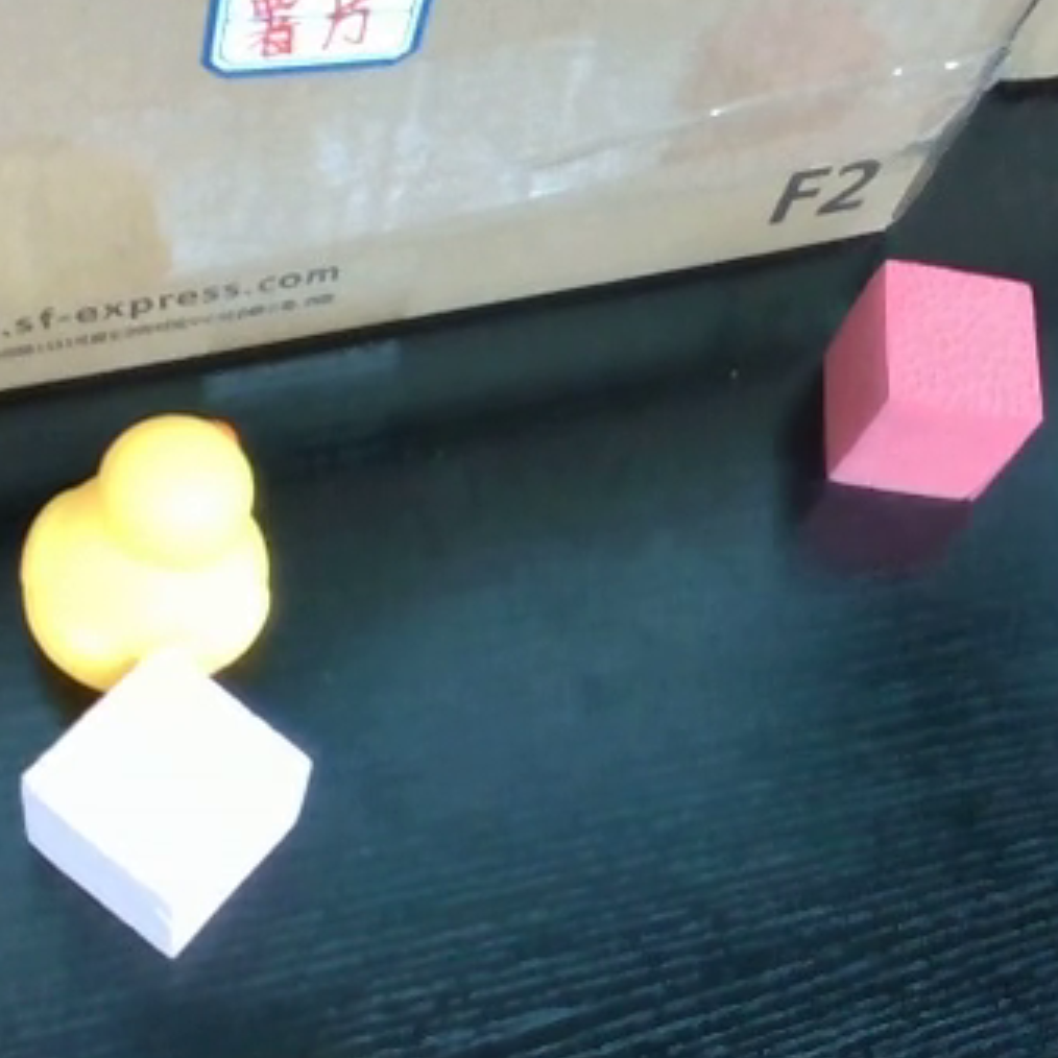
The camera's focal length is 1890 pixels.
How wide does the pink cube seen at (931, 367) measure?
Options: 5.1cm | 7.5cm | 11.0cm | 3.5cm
5.1cm
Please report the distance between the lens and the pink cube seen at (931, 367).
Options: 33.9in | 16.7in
16.7in
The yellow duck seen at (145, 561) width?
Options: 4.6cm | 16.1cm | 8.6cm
4.6cm
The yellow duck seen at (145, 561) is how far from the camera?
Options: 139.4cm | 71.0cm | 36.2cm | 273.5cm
36.2cm
